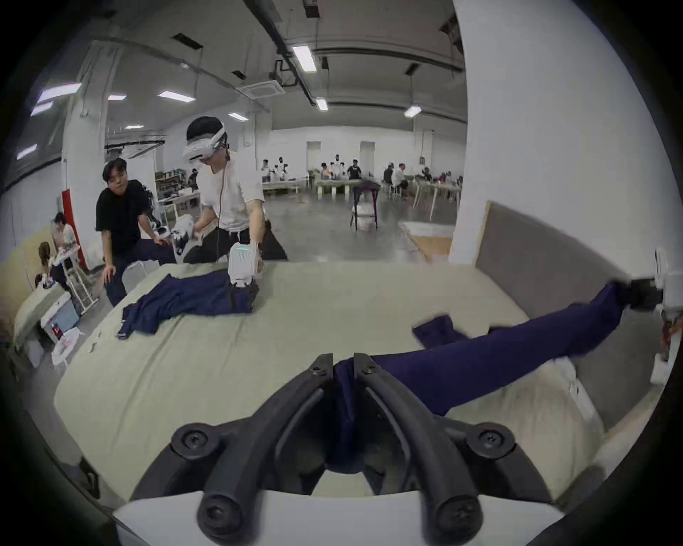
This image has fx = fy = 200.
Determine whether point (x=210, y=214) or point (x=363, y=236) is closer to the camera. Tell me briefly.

The nearer to the camera, of point (x=210, y=214) and point (x=363, y=236), is point (x=210, y=214).

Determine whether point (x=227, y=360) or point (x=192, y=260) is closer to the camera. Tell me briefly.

The nearer to the camera, of point (x=227, y=360) and point (x=192, y=260), is point (x=227, y=360).

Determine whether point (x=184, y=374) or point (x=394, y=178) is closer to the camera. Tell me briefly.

The nearer to the camera, of point (x=184, y=374) and point (x=394, y=178), is point (x=184, y=374).

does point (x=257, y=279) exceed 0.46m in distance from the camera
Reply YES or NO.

YES

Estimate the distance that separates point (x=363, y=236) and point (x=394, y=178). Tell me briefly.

Going straight from point (x=363, y=236) to point (x=394, y=178) covers 4.428m.

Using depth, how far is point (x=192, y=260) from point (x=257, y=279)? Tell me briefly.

The direct distance between point (x=192, y=260) and point (x=257, y=279) works out to 0.573m.

